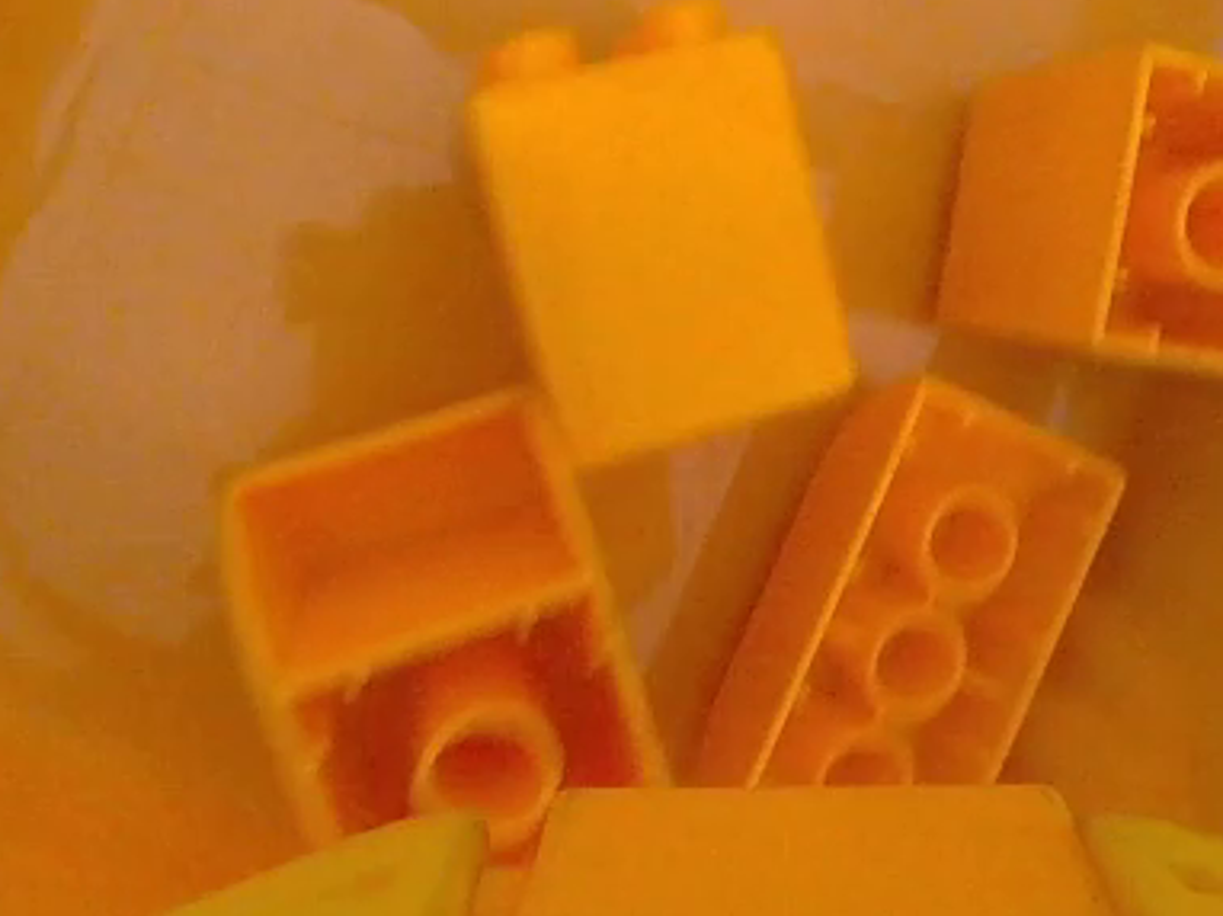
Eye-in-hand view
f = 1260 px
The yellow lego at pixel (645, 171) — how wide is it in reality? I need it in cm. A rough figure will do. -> 3 centimetres
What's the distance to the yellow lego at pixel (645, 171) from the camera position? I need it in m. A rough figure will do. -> 0.12 metres
